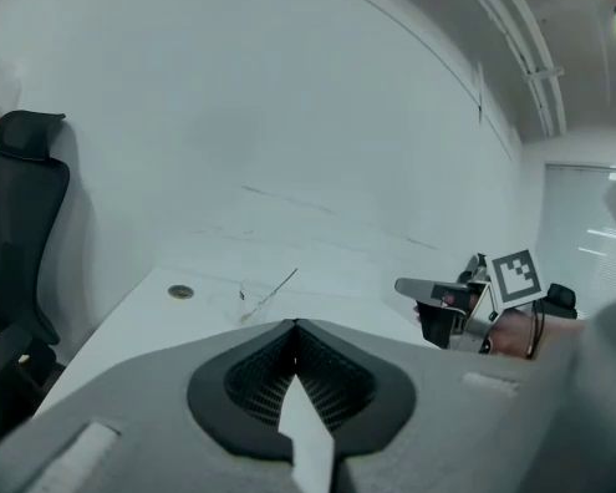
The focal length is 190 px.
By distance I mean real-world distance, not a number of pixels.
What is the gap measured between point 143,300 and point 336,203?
637 mm

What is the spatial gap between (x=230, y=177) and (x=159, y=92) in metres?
0.366

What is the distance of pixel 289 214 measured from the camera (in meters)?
0.604

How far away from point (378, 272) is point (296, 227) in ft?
1.414

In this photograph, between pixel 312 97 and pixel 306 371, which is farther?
pixel 312 97

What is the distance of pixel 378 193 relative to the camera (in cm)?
70.6

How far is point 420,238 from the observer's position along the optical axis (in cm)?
85.4

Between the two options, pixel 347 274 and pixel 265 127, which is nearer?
pixel 265 127

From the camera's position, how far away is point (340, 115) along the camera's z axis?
1.885ft

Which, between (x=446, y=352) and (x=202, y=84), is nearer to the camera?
(x=446, y=352)

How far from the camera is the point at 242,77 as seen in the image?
1.429 feet

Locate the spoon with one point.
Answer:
[279,284]

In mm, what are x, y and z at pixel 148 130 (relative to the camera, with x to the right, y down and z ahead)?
(-475, -337, 388)

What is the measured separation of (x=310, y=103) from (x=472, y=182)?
3.736 feet

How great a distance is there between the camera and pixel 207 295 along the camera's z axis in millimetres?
471

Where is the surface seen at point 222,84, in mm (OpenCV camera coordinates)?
(-264, -497, 422)

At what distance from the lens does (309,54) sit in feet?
1.556

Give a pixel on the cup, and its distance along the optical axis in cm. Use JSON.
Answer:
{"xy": [254, 301], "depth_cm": 38.1}

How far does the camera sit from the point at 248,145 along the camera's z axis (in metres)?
0.505
